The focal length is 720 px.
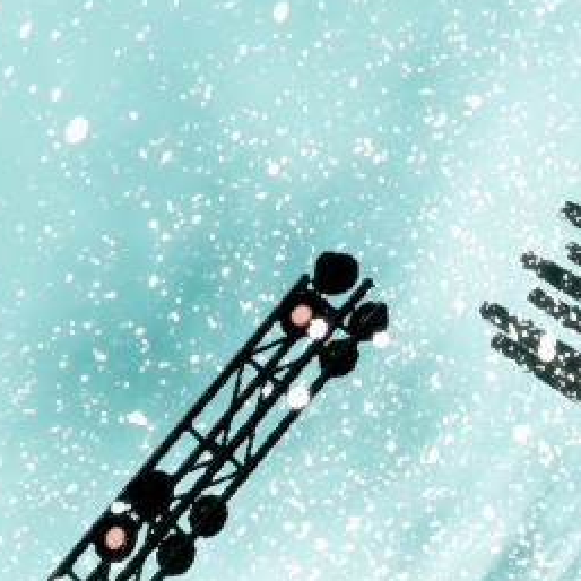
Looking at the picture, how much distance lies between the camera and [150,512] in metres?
10.1

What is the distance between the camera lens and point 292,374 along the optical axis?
10.6 meters

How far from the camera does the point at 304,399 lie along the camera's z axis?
15.4 ft

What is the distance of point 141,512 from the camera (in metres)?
10.1

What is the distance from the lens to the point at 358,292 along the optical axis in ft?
35.6

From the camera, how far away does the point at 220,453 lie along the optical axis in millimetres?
10496

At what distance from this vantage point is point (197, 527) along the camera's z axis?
1091 centimetres
